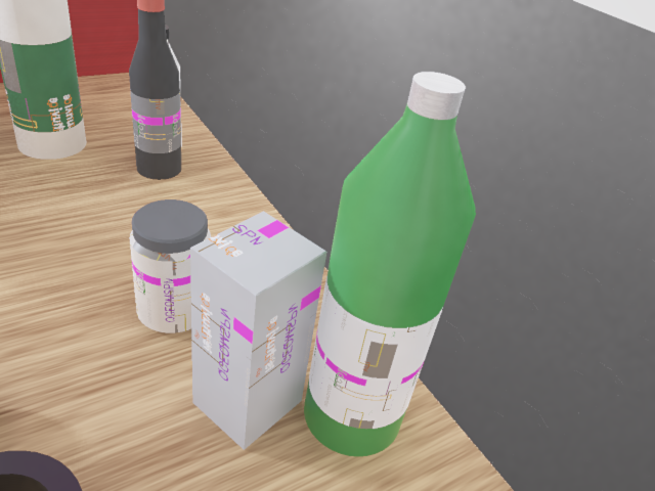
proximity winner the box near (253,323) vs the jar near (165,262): The box
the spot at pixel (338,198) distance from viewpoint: 194.1 centimeters
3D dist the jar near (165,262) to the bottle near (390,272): 22.9 centimeters
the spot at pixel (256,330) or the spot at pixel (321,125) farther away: The spot at pixel (321,125)
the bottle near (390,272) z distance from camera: 36.0 centimeters
